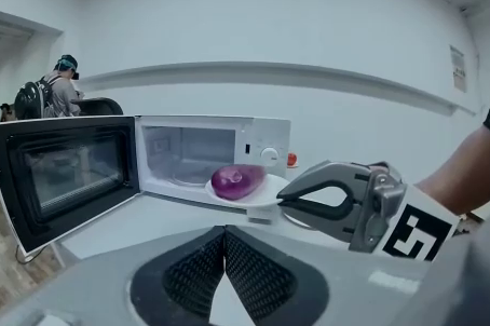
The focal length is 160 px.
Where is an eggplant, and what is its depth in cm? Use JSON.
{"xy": [236, 181], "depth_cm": 20.0}
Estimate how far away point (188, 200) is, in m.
0.485
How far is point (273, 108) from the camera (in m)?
1.438
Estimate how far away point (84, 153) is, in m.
0.307
